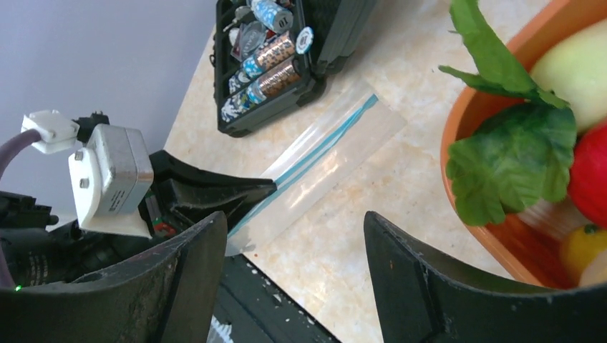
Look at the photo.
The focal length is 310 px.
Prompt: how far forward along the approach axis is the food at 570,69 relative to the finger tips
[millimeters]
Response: The approach-axis offset between the TCP and the food at 570,69 is 77 mm.

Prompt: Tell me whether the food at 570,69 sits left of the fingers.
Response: no

